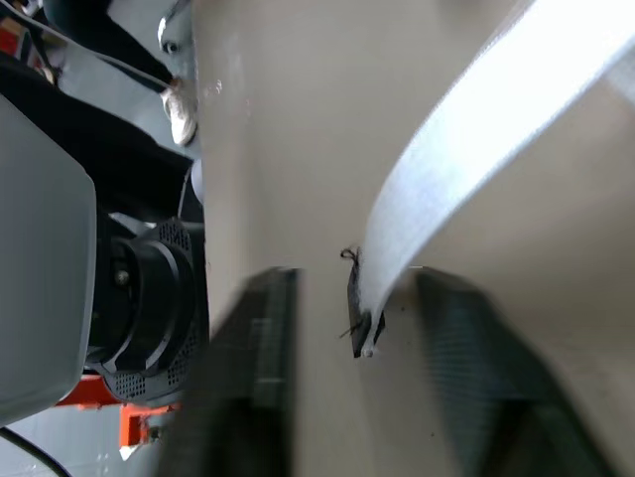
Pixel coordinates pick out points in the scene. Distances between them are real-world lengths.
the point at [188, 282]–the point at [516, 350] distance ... 21.9 cm
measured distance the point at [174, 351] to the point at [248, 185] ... 13.3 cm
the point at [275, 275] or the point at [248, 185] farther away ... the point at [248, 185]
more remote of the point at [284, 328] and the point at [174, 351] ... the point at [174, 351]
